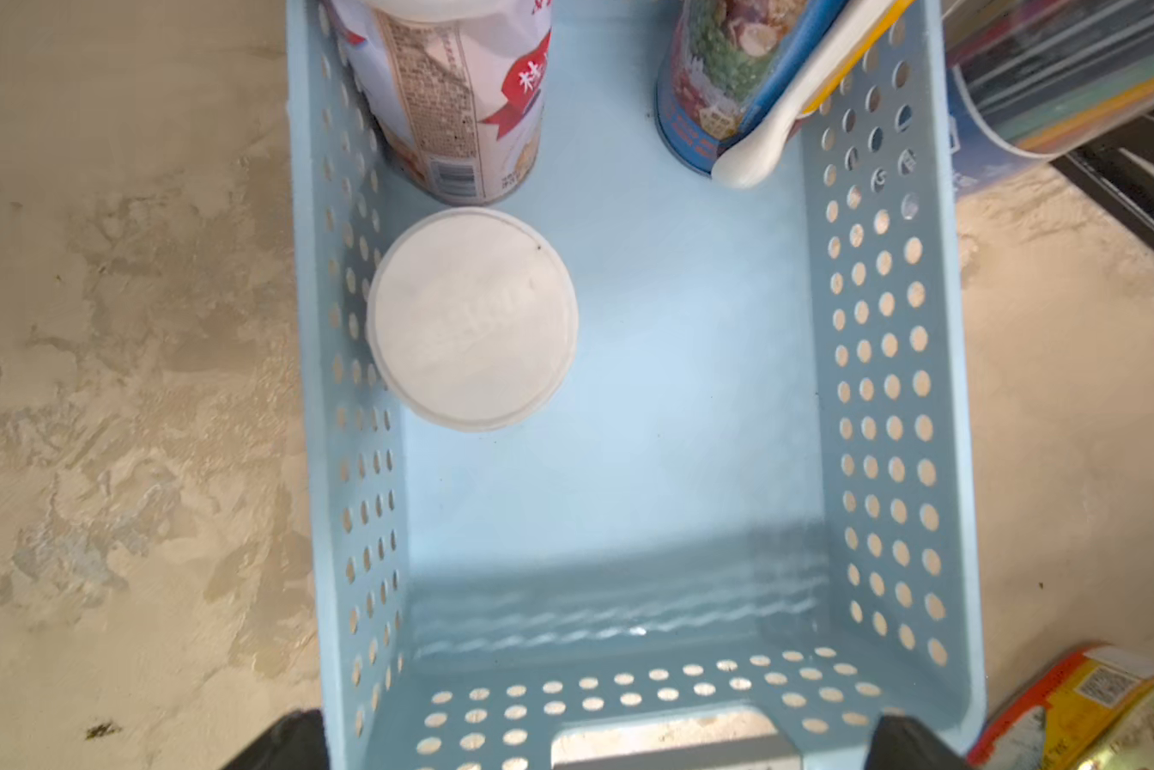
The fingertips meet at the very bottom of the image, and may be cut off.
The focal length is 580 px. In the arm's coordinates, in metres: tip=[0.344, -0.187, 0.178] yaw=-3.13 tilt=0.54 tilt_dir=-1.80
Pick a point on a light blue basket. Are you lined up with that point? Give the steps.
Light blue basket: at (695, 548)
Spot straight below the gripper: (561, 563)
Gap right in the picture ≈ 0.061 m
Gap up in the picture ≈ 0.004 m
Picture right, in the arm's axes = (cos(yaw), sin(yaw)) = (cos(-3.13), sin(-3.13)) = (-1.000, -0.012)
Picture up, in the arm's axes = (-sin(yaw), cos(yaw)) = (0.012, -1.000)
Move = gap right × picture right + gap up × picture up = 0.061 × (-1.000, -0.012) + 0.004 × (0.012, -1.000) = (-0.061, -0.005) m
Goal = tip + move = (0.344, -0.187) + (-0.061, -0.005) = (0.283, -0.192) m
Length of the move = √((-0.061)² + (-0.005)²) = 0.061 m
Lined up (within 0.02 m)? 0.061 ≥ 0.02, so no
